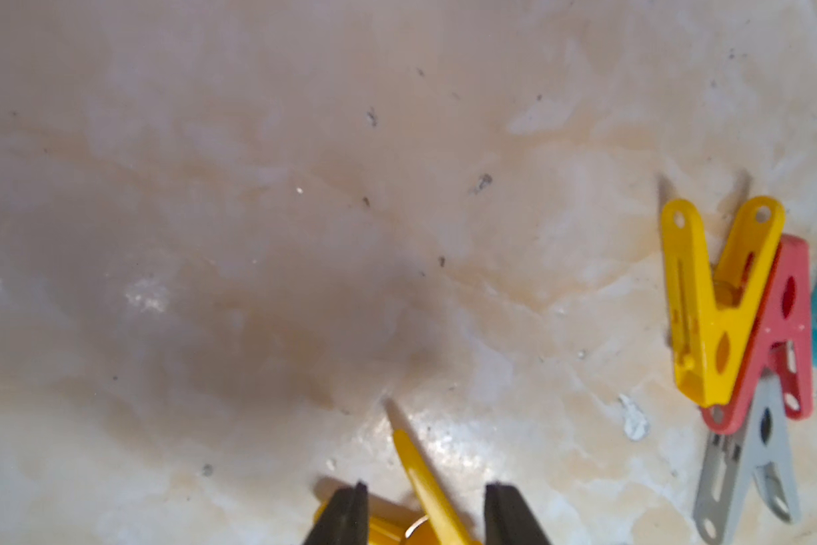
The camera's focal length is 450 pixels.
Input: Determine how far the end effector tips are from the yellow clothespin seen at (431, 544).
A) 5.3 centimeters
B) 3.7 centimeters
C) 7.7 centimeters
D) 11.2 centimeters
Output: B
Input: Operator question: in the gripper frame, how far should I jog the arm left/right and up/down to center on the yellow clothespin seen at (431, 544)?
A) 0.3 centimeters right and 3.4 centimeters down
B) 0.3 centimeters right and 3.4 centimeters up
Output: A
